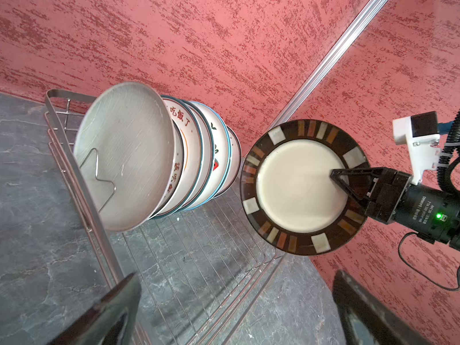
(1) would sliding the gripper to the right take it further from the plain grey-white plate seen at (124,155)? True or false?
Solution: true
(2) Toward which side edge of the image should the dark-rimmed plate seen at (297,191) be moved to line up with the gripper?
Solution: left
